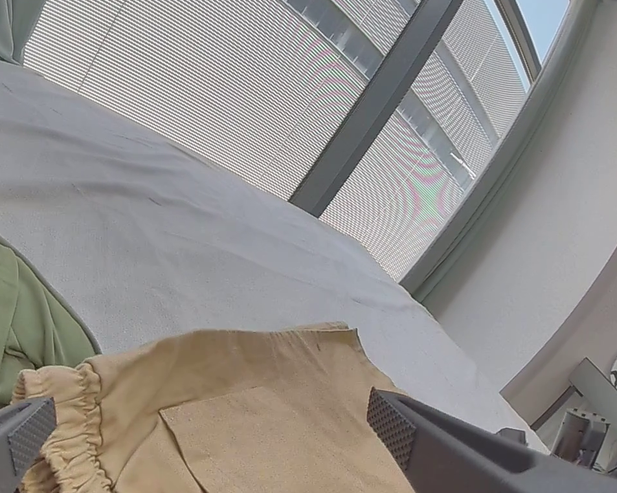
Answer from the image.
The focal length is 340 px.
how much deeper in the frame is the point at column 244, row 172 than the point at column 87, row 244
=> About 3.6 ft
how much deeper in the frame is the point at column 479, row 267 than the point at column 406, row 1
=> About 2.3 ft
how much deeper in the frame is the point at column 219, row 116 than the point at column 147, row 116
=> About 0.5 ft
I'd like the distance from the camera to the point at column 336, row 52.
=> About 4.2 ft
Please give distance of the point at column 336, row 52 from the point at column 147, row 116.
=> About 2.7 ft
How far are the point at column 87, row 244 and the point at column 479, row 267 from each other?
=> About 7.2 ft
